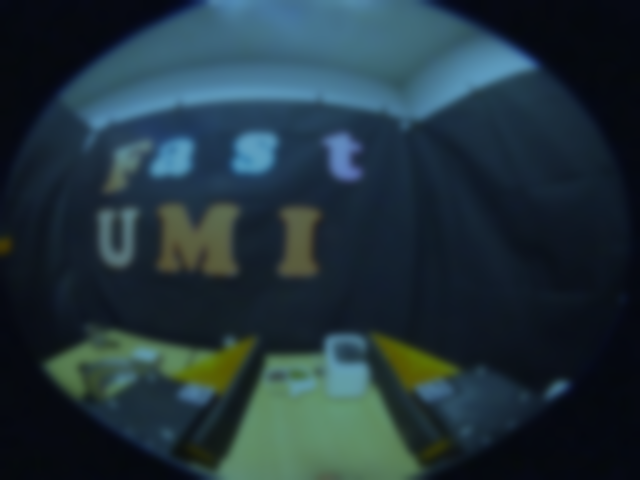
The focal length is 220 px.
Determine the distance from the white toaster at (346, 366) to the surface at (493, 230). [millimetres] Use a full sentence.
The real-world distance between the white toaster at (346, 366) and the surface at (493, 230) is approximately 706 millimetres.
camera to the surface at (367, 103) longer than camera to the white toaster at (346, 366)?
yes
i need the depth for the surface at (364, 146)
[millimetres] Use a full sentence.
The range from the camera to the surface at (364, 146) is 963 millimetres.
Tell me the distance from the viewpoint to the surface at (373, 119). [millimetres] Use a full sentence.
The estimated depth of the surface at (373, 119) from the camera is 1005 millimetres.
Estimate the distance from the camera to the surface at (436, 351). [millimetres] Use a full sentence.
Measured from the camera, the surface at (436, 351) is 673 millimetres away.
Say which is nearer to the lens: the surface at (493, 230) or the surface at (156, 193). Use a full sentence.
Comparing the surface at (493, 230) with the surface at (156, 193), the nearer to the camera is the surface at (493, 230).
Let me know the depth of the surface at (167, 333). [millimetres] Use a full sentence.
The surface at (167, 333) lies at roughly 658 millimetres from the camera.
